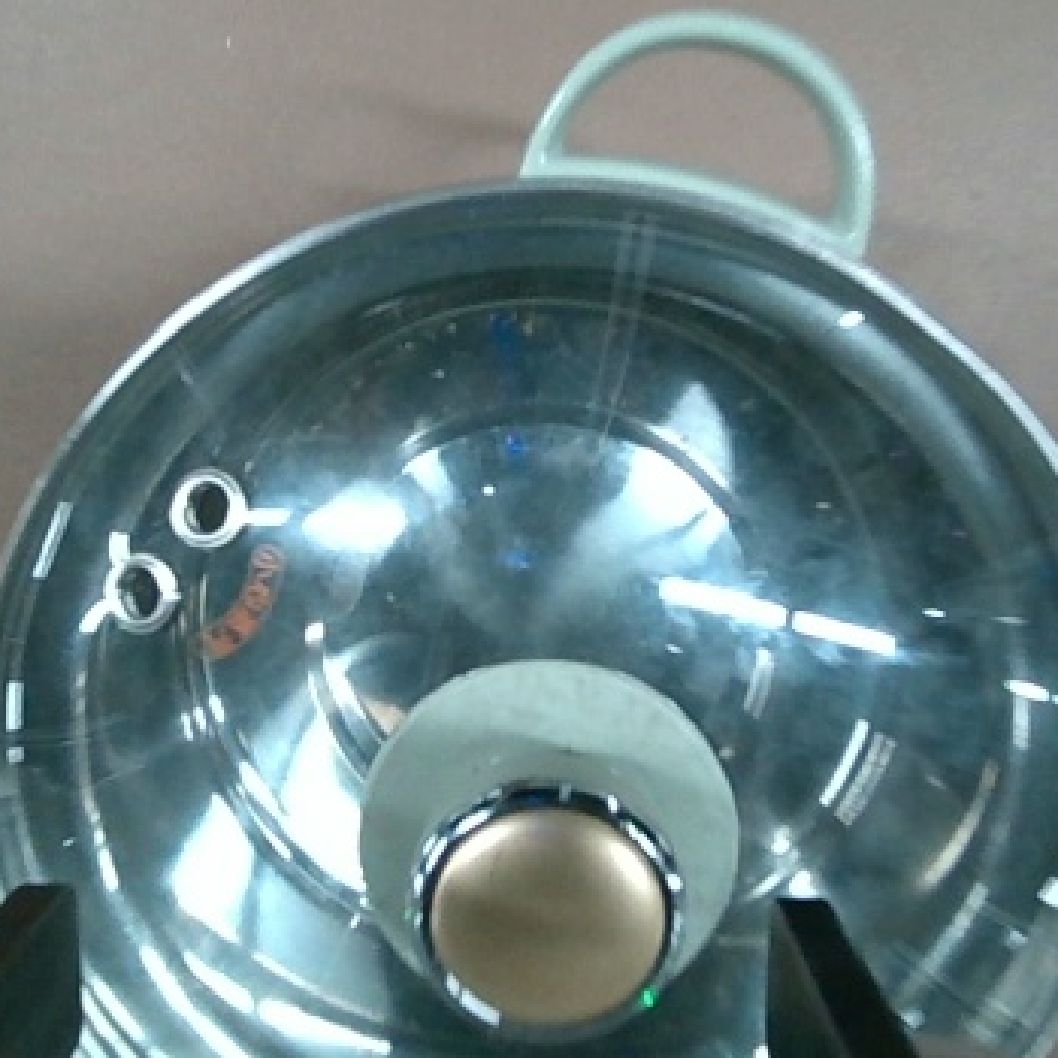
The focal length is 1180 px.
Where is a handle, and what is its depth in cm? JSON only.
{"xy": [736, 34], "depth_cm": 33.9}
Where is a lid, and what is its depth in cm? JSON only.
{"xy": [627, 485], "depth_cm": 29.9}
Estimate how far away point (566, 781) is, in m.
0.192
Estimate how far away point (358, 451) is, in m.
0.279
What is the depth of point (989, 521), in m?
0.246
